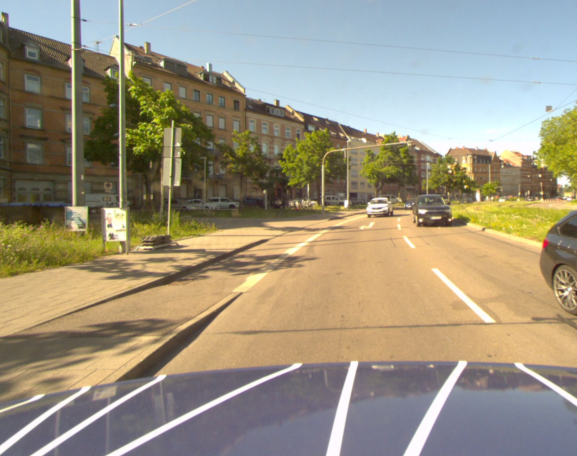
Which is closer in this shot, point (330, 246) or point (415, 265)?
point (415, 265)

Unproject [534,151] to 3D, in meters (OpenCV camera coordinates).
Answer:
(42.16, -12.95, 46.64)

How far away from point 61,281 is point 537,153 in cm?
6298

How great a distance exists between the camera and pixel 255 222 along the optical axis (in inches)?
877

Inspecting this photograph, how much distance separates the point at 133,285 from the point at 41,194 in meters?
39.7

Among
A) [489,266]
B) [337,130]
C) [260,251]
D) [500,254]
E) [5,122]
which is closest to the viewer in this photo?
[489,266]

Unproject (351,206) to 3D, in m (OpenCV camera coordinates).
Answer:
(9.68, -3.15, 46.31)

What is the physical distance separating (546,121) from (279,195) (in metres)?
49.9

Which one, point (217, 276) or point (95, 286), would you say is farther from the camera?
point (217, 276)

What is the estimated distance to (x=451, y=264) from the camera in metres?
7.19

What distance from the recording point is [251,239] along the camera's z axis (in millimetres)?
14245

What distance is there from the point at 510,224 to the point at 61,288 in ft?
44.7

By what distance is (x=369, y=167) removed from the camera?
56.5 m

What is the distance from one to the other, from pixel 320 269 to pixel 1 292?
5.72 metres

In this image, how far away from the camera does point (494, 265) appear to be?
6.73 meters

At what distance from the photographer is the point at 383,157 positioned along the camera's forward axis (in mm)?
51133

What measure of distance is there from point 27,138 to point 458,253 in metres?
43.9

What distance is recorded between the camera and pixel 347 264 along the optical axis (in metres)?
8.17

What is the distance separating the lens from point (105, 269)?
8.62 meters

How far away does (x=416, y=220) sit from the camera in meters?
16.1

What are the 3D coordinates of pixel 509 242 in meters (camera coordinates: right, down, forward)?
(7.50, 0.54, 9.63)

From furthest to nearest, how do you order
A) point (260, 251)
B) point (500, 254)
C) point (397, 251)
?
point (260, 251) → point (397, 251) → point (500, 254)
